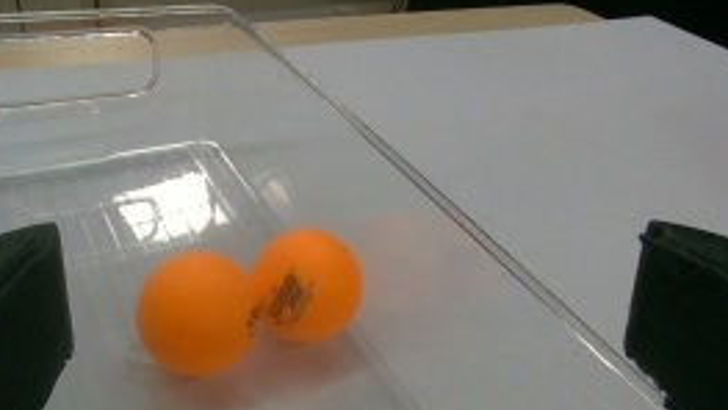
To pick up the orange ball @ (195, 300), how wide is it across? A rough figure will do. Spell it out.
Four centimetres
